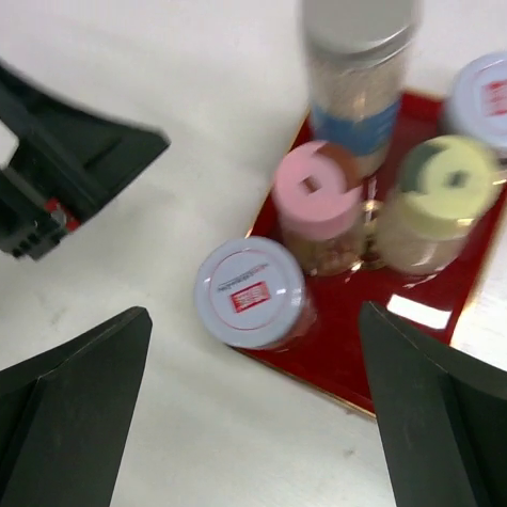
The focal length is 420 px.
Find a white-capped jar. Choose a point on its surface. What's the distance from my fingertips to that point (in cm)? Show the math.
Where the fingertips would meet: pixel (253, 314), depth ≈ 14.9 cm
White-capped jar: pixel (357, 40), depth ≈ 19.7 cm
Ahead = object depth - fingertip depth = 19.7 - 14.9 = 4.8 cm
Right of the fingertips ≈ 4.7 cm
Down from the fingertips ≈ -12.3 cm
Distance = sqrt(ahead^2 + right^2 + down^2) = sqrt(4.8^2 + 4.7^2 + (-12.3)^2) = 14.0 cm
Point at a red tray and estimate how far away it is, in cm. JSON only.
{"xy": [326, 360], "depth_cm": 30.8}
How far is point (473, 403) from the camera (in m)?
0.067
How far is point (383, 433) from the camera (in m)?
0.121
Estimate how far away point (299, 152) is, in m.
0.231
